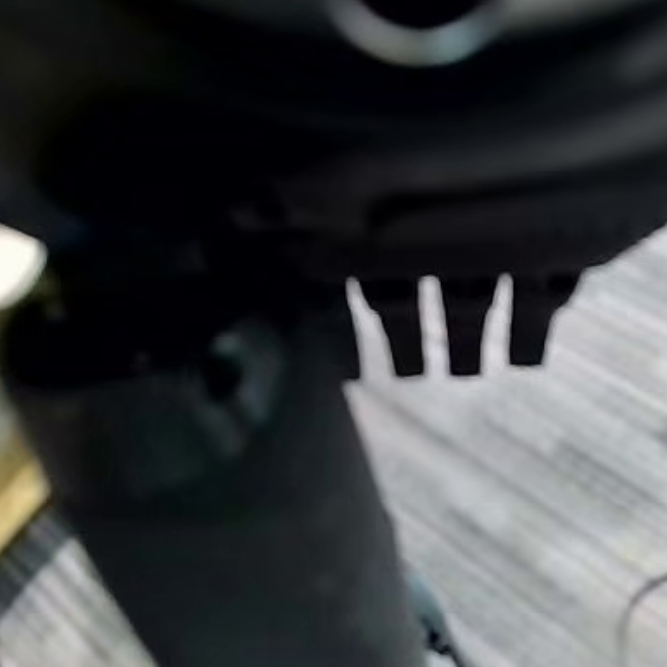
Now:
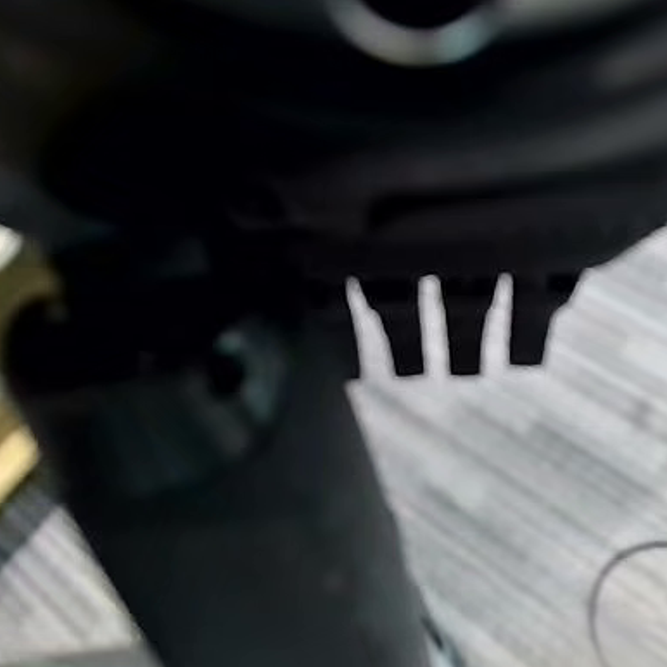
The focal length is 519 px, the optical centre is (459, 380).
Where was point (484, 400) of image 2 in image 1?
[506, 416]
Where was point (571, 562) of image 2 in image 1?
[599, 589]
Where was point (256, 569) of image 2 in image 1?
on the gripper
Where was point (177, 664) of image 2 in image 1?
on the gripper
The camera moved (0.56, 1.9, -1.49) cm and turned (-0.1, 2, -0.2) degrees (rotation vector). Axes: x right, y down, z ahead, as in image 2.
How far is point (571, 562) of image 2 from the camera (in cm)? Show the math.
Match in image 1: (599, 589)
Lens distortion: small
Corrected for the turn = (599, 589) rotated by (0.1, -2, 0.2) degrees = (579, 587)
Shift in y = 587 - 562 = 25 px
Pixels from centre = 587 - 380 = 207 px
Depth = (focal length * move down - pixels from centre * move ahead) / shift = (519 * 1.9 - 207 * (-1.49)) / 25 = (986.1 - (-308.43)) / 25 = 1294.53 / 25 = 51.8 cm
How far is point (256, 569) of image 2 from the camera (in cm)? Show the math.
Match in image 1: it moves with the camera, so can't triangulate
Estimated depth: about 7.3 cm
